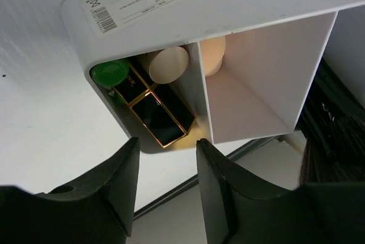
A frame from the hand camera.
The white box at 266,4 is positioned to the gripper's right.
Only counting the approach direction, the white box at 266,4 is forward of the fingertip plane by 1.6 cm.
